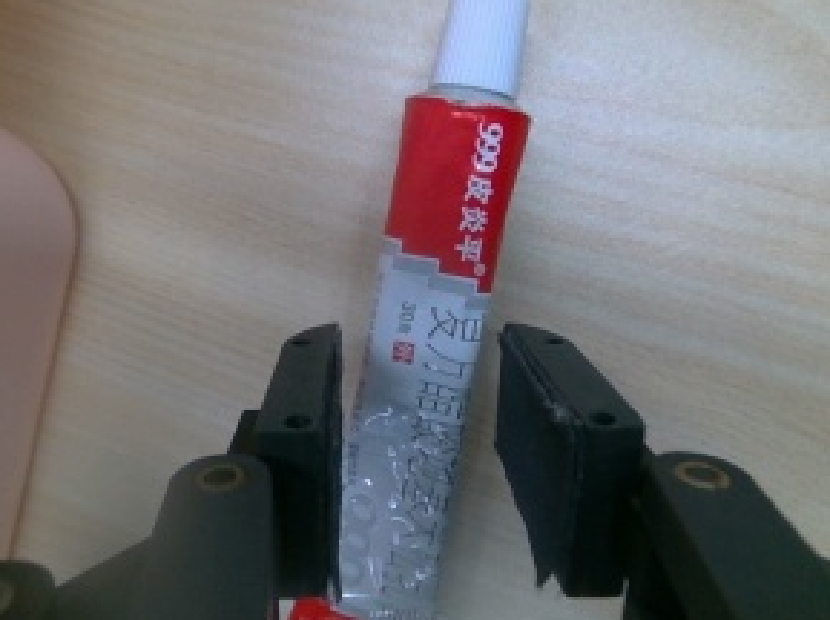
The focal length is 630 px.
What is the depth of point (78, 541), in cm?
14.5
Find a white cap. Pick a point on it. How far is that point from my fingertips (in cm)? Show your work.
Where the fingertips would meet: at (416, 374), depth ≈ 11.2 cm
White cap: at (486, 70), depth ≈ 10.1 cm
Ahead = object depth - fingertip depth = 10.1 - 11.2 = -1.1 cm
Right of the fingertips ≈ 1.1 cm
Down from the fingertips ≈ -5.0 cm
Distance = √(ahead² + right² + down²) = √((-1.1)² + 1.1² + (-5.0)²) = 5.2 cm
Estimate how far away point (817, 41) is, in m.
0.107
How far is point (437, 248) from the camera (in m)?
0.103
